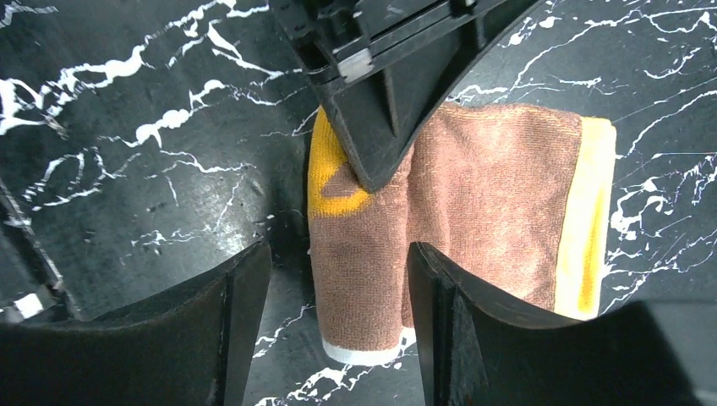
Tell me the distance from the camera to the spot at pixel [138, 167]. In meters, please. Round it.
It's roughly 0.19 metres from the lens.
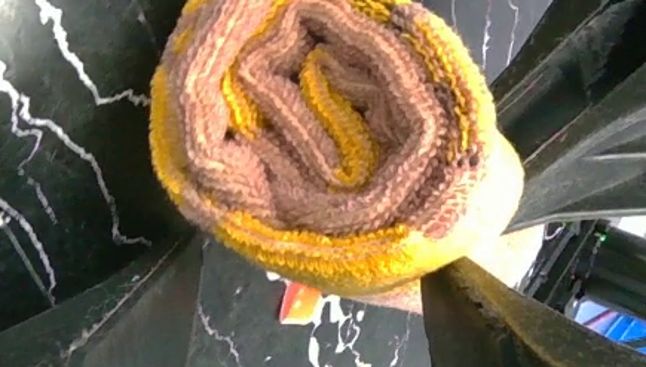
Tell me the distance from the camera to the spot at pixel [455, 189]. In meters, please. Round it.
It's roughly 0.10 metres from the lens.
